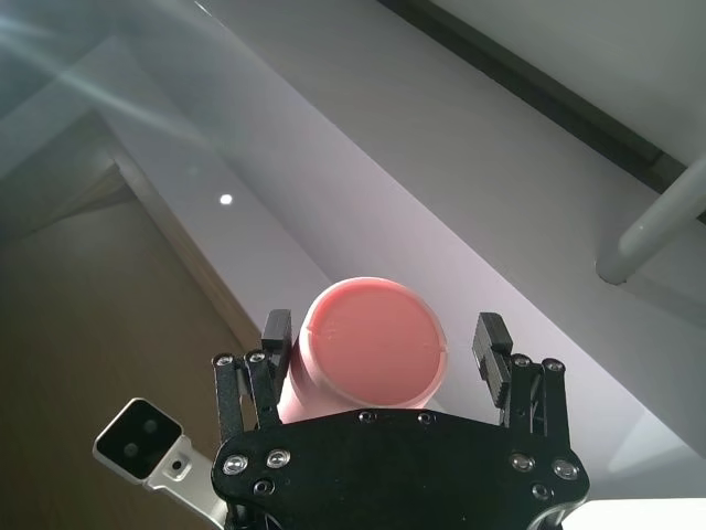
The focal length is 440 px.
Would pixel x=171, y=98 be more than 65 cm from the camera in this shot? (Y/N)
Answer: Y
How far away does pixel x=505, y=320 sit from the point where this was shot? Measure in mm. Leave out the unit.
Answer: 676
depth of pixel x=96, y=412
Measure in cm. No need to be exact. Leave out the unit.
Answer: 114
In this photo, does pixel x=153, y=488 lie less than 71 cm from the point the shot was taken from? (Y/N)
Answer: Y
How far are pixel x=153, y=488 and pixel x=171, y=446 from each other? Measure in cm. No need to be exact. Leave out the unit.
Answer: 3
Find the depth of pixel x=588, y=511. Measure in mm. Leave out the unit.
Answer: 638
